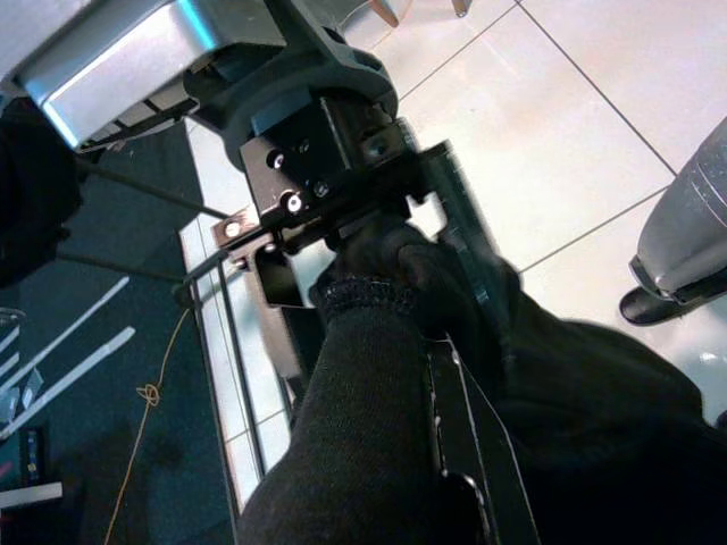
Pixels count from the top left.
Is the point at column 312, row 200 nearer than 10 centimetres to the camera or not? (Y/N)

N

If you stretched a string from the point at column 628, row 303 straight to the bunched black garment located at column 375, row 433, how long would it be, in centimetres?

87.3 centimetres

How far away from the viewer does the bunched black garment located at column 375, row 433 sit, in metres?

0.071 metres

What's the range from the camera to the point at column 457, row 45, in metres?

1.095 metres

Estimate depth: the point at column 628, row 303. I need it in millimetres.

812 millimetres

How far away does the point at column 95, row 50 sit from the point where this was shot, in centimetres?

9.2 centimetres

